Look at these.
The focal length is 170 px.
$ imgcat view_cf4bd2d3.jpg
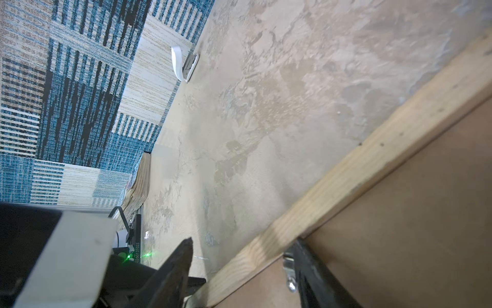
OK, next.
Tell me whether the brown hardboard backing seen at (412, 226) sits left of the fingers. no
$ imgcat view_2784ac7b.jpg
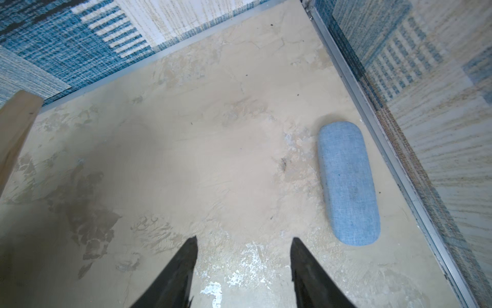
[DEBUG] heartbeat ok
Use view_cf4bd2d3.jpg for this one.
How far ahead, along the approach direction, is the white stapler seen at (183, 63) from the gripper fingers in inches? I'd say 12.9 in.
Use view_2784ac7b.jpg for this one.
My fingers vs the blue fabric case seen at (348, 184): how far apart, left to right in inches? 5.6 in right.
